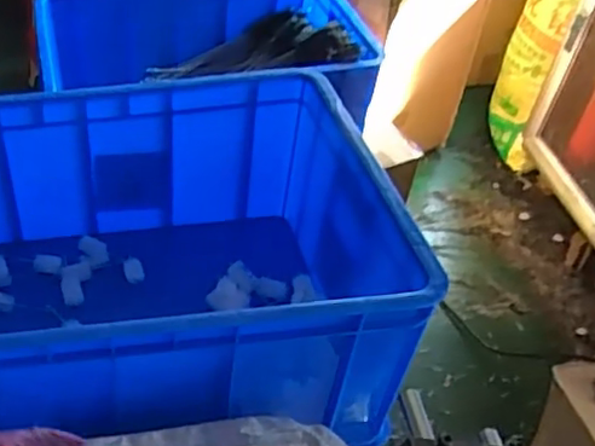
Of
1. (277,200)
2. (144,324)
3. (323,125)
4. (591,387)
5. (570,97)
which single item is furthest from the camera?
(570,97)

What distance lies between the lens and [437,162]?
2.224 meters

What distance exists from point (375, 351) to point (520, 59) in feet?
5.308

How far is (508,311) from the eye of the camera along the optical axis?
1713 millimetres

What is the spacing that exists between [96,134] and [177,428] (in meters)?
0.437

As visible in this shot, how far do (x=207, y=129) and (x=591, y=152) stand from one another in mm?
1140

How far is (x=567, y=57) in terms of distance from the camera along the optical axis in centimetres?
173.2

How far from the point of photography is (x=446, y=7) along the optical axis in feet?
5.820

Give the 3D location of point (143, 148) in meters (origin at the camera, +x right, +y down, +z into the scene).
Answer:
(-0.216, -0.104, 0.937)

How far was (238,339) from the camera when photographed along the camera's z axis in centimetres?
61.6

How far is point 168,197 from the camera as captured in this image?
39.38 inches

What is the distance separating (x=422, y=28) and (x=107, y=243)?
107.5 centimetres

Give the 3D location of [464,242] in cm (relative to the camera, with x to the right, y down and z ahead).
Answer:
(38.5, 5.2, 187.6)

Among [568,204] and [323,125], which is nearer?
[323,125]

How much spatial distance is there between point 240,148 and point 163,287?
224 mm

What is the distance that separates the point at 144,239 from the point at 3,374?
0.461 m

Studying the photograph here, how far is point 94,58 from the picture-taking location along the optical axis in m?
1.597

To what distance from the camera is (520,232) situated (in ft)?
6.429

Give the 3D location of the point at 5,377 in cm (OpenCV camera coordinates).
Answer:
(-26.0, 13.8, 57.1)

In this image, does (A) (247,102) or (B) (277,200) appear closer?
(A) (247,102)

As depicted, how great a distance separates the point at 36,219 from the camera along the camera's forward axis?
3.188 ft

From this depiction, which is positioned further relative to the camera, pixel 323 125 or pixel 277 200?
pixel 277 200

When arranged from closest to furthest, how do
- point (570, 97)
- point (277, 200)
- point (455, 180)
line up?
point (277, 200) → point (570, 97) → point (455, 180)
